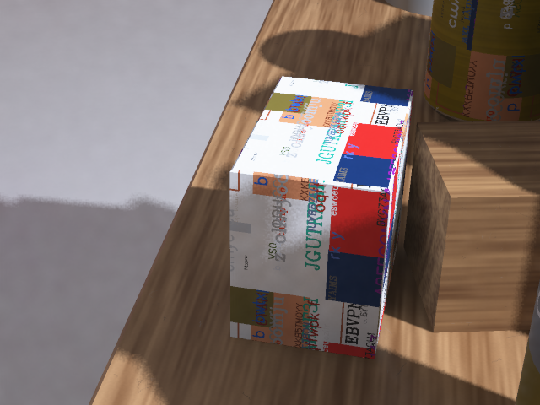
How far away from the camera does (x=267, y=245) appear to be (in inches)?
12.39

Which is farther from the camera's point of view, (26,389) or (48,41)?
(48,41)

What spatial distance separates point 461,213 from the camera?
1.041 ft

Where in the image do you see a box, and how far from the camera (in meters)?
(318, 215), 0.305 meters

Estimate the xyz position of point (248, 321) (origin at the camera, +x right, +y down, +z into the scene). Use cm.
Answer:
(-0.7, 4.1, 33.2)

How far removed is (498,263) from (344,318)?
0.056 meters

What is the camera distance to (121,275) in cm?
178.1

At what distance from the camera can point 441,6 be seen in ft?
1.539

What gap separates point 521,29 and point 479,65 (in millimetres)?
26

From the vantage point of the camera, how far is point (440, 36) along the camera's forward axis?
0.475 meters

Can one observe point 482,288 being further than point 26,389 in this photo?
No

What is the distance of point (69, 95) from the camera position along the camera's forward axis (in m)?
2.454

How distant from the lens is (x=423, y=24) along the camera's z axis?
610 mm

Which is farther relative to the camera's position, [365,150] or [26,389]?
[26,389]

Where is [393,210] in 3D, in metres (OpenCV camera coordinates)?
(0.042, 0.003, 0.327)

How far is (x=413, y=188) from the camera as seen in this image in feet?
1.211

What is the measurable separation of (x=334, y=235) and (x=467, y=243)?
4.9 cm

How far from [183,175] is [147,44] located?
2.560 ft
